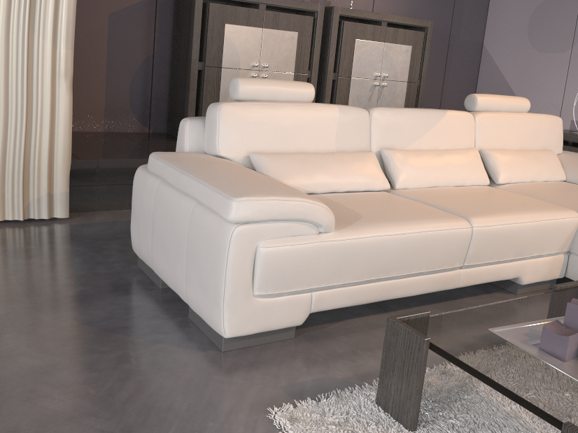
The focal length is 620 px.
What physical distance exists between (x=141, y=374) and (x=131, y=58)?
3.05m

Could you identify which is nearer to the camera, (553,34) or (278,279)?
(278,279)

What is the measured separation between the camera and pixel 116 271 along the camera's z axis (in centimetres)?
267

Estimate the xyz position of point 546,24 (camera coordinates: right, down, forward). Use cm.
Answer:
(237, -177, 560)

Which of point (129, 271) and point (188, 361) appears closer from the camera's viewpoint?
point (188, 361)

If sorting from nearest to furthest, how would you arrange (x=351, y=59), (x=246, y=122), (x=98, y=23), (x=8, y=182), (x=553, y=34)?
(x=246, y=122)
(x=8, y=182)
(x=98, y=23)
(x=351, y=59)
(x=553, y=34)

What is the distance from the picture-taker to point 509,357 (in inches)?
63.6

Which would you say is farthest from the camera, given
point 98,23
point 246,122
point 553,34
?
point 553,34

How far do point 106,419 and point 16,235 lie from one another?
1.63 metres

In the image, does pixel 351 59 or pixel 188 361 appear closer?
pixel 188 361

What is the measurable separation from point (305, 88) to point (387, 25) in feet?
9.54

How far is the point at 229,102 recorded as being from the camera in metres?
2.58

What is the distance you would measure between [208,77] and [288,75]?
67 centimetres

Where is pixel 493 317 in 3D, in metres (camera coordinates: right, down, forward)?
(0.60, 0.30, 1.87)

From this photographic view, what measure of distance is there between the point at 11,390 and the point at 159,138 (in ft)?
9.27

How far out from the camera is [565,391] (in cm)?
148

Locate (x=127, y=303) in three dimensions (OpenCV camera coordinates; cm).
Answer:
(-61, 33, 236)

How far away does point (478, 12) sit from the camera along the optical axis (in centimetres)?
607

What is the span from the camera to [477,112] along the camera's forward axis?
3423 millimetres

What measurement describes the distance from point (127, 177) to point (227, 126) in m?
1.22

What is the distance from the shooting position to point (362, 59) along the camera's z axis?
16.3ft

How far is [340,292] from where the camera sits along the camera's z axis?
2235 millimetres

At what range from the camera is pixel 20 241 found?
290 cm
